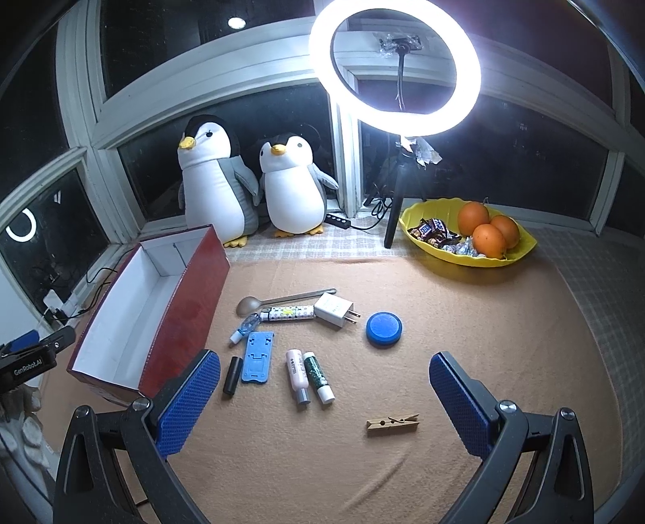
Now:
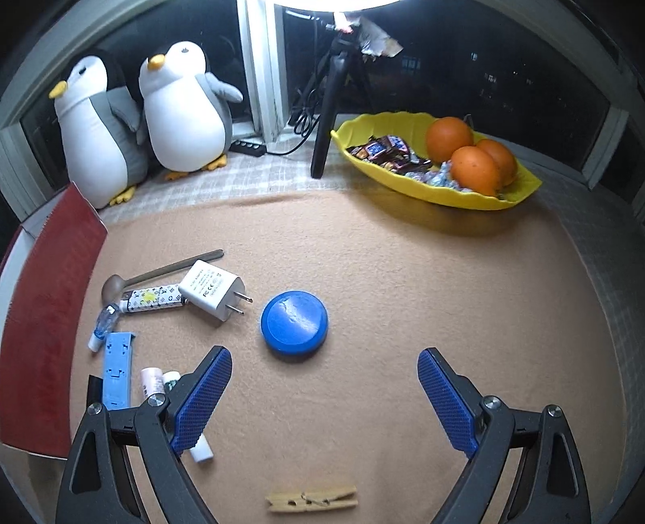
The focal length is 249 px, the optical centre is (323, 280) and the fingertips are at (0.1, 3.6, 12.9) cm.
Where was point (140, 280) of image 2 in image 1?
[276, 302]
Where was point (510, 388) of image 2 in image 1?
[505, 370]
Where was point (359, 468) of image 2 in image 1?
[420, 406]
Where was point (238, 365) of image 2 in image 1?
[351, 350]
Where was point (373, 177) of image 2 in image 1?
[423, 249]
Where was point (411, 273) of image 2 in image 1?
[446, 306]
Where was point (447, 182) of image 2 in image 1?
[469, 251]
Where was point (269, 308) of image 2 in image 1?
[370, 320]
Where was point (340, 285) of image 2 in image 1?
[406, 311]
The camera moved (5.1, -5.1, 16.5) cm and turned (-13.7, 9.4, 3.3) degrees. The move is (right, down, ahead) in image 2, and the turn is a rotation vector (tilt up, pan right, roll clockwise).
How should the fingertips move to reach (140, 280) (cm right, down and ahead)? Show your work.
In image 1: (276, 302)
Lens distortion: too large to triangulate
Depth by eye ≈ 21.3 cm
Right of the camera ≈ -19.5 cm
Down from the camera ≈ 0.1 cm
Offset = (right, down, depth) - fingertips = (-19.5, 0.1, 21.3) - (0.1, 3.6, 12.9) = (-19.6, -3.5, 8.4) cm
Between the fingers? no
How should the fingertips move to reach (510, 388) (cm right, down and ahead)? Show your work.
In image 1: (505, 370)
Lens distortion: significant, but it mostly cancels in the depth
Without the rotation = (505, 370) rotated by (13.7, -9.4, -3.3) degrees = (444, 294)
Parallax in y = 294 - 388 = -94 px
Pixels from centre = 294 - 280 = 14 px
Depth = (focal length · move down - pixels from centre · move ahead) / parallax = (249 · (-5.1) - 14 · 16.5) / (-94) = (-1269.9 - 231) / (-94) = -1500.9 / (-94) = 16.0 cm
Right of the camera ≈ 16.6 cm
Down from the camera ≈ 9.6 cm
Offset = (right, down, depth) - fingertips = (16.6, 9.6, 16.0) - (0.1, 3.6, 12.9) = (16.5, 6.0, 3.1) cm
Between the fingers? no
